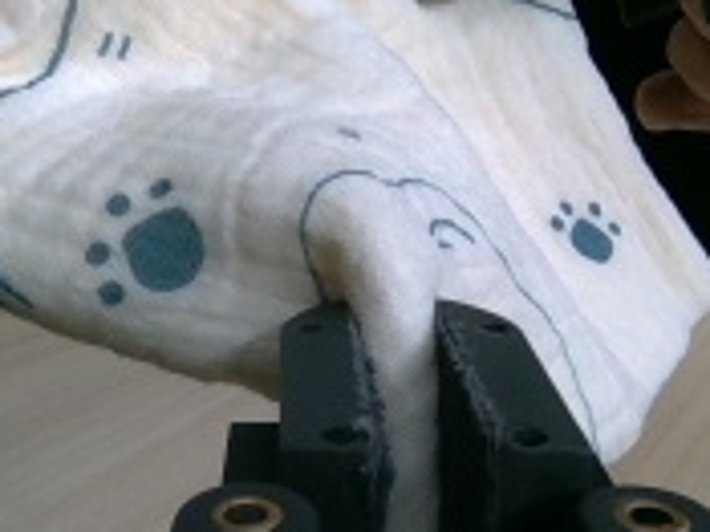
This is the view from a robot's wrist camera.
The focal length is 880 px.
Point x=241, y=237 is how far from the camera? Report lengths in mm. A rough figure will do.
I'd say 97mm.
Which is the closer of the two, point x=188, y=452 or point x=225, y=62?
Point x=225, y=62, I think.
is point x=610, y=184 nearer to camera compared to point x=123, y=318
no
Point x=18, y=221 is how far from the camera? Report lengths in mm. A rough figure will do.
99mm from the camera.
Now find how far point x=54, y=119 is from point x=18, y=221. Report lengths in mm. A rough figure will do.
roughly 16mm
